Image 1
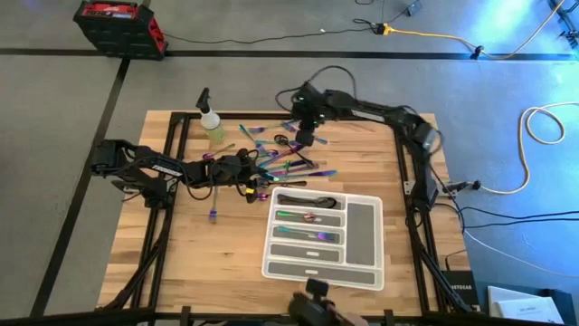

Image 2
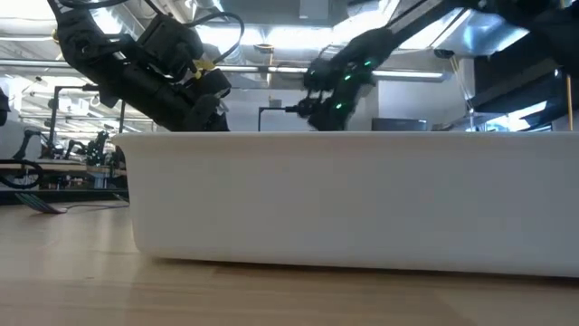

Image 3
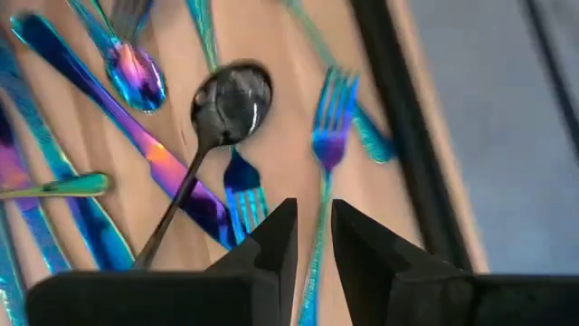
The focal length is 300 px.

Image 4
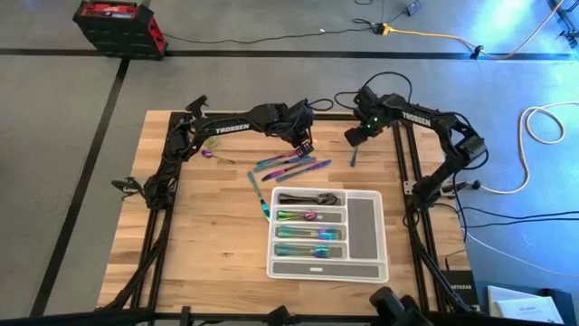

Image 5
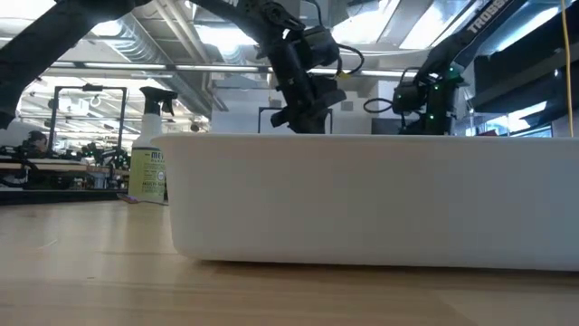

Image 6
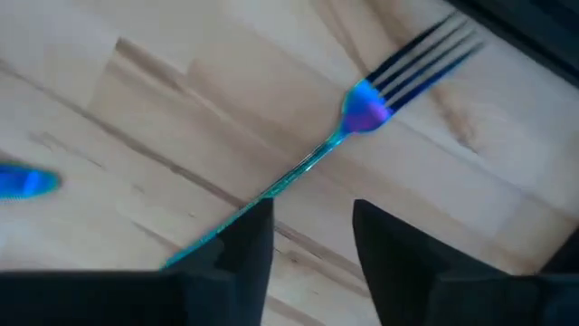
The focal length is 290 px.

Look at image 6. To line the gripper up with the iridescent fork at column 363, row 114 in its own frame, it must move 1.0 in up.
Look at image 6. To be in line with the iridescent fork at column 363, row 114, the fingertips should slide 1.1 in right.
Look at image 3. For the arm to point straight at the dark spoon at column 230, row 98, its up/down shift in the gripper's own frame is 1.0 in up.
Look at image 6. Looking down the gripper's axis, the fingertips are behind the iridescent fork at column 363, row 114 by 2.3 in.
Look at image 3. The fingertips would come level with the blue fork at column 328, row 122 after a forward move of 4.3 in.
